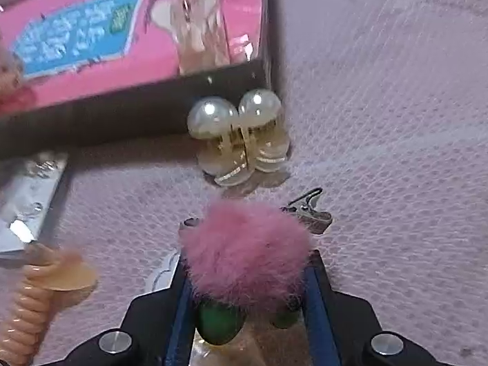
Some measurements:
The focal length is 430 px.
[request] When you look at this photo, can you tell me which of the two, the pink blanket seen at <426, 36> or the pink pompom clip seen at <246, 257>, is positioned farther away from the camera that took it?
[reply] The pink blanket.
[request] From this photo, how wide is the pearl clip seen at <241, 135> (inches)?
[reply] 1.6in.
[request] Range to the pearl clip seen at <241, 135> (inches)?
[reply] 7.3in.
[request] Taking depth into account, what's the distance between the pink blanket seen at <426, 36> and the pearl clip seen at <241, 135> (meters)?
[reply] 0.118m.
